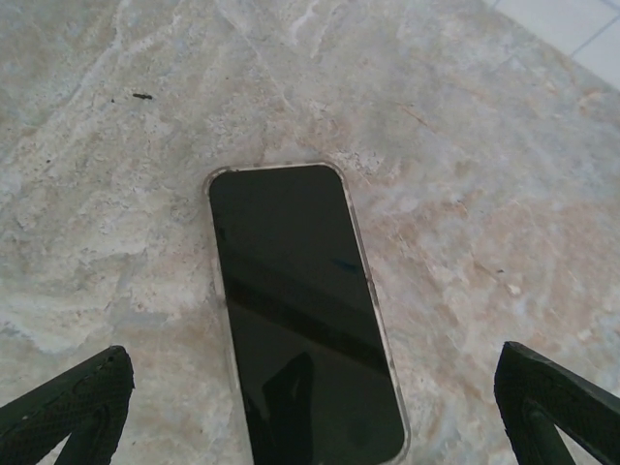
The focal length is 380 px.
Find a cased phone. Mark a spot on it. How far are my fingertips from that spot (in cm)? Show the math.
Where the fingertips would meet: at (314, 365), depth ≈ 9.6 cm
Cased phone: at (291, 291), depth ≈ 18.0 cm
Forward = object depth − fingertip depth = 18.0 − 9.6 = 8.4 cm
Right of the fingertips ≈ -1.0 cm
Down from the fingertips ≈ -0.6 cm
Straight-line distance = √(forward² + right² + down²) = √(8.4² + (-1.0)² + (-0.6)²) = 8.5 cm
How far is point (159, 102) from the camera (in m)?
0.198
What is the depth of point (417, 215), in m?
0.221
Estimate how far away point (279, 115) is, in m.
0.215
